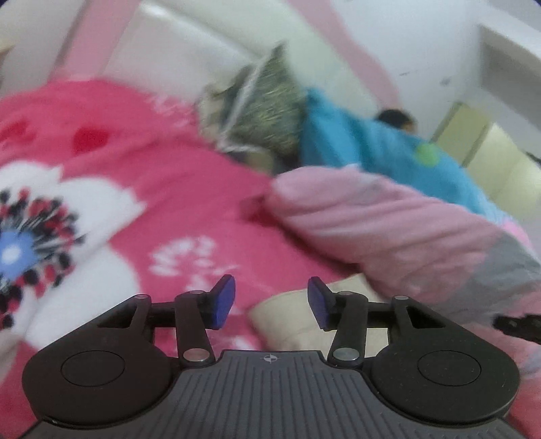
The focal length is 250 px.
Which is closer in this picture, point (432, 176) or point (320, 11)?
point (432, 176)

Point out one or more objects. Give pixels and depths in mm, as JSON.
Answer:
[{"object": "beige garment", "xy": [301, 317], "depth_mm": 191}, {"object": "green patterned cushion", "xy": [267, 111], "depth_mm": 450}, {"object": "pink flowered bedspread", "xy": [189, 203], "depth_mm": 271}, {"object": "blue quilt", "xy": [372, 149], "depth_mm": 430}]

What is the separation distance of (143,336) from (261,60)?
57.0 cm

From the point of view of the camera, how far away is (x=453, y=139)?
1.549 metres

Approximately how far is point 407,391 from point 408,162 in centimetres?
41.6

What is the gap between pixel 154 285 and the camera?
0.164 m

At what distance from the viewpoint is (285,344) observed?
0.561ft

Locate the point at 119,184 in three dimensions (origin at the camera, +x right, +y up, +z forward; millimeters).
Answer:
(-147, 36, 211)

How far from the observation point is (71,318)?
4.10 inches

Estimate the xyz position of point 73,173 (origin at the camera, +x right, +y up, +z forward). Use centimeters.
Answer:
(-18.0, 4.3, 17.4)

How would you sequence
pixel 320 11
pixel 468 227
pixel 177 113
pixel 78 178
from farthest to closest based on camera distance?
pixel 320 11 → pixel 177 113 → pixel 468 227 → pixel 78 178

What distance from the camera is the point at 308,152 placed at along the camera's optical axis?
455 mm

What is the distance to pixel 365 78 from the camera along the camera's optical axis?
0.823 meters

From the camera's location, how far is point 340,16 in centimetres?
58.8

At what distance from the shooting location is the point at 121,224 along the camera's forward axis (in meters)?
0.175

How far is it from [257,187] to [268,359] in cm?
35.7

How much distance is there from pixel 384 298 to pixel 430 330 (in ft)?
1.171

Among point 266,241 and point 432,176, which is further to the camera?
point 432,176
